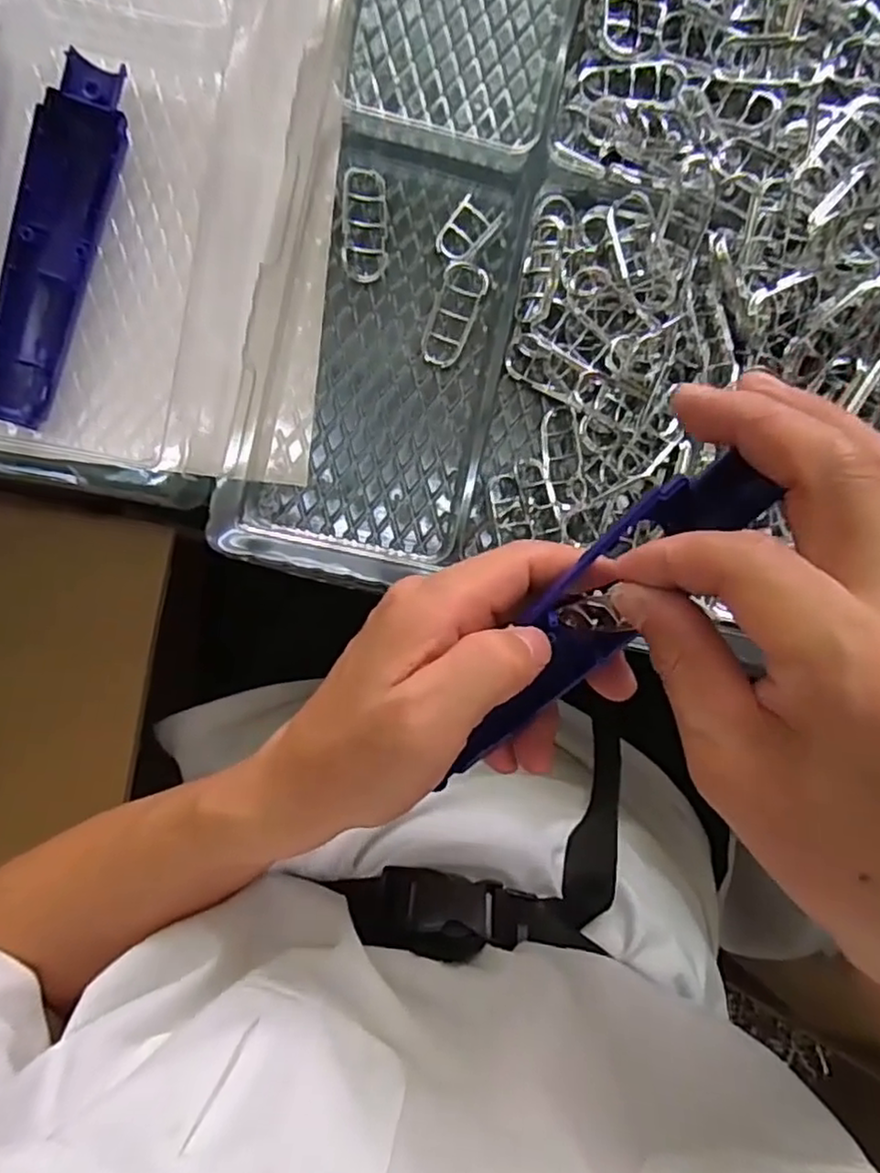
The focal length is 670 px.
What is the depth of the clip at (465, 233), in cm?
33.7
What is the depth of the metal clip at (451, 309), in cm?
33.6
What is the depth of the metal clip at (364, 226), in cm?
33.2
